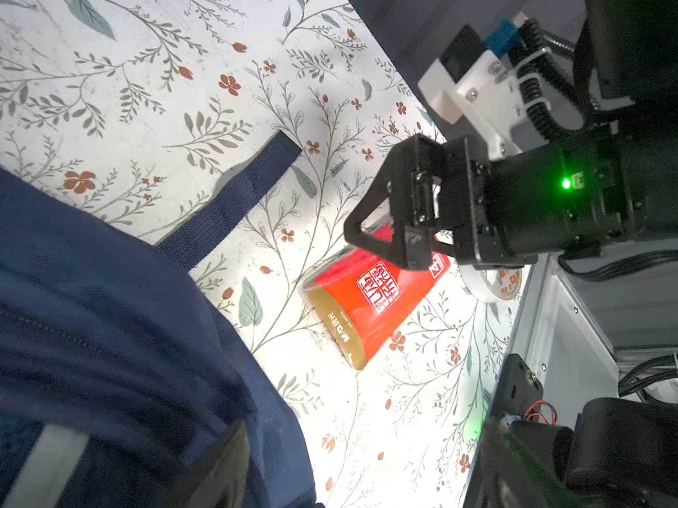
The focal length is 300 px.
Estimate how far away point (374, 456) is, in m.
0.241
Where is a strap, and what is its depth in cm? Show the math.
Location: (196, 238)
Endpoints: (221, 190), (245, 215)
Apparent size = sqrt((245 - 221)^2 + (215 - 190)^2) = 35 px
True size: about 2.3 cm
Depth = focal length * true size / apparent size = 300 * 2.3 / 35 = 19.7 cm
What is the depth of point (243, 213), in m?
0.218
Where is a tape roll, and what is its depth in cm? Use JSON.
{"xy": [494, 285], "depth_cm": 35.8}
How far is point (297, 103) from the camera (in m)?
0.281
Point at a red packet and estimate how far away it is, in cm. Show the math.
Location: (364, 294)
Endpoints: (337, 257), (406, 317)
Apparent size = sqrt((406 - 337)^2 + (317 - 257)^2) = 91 px
True size: about 8.1 cm
Depth = focal length * true size / apparent size = 300 * 8.1 / 91 = 26.7 cm
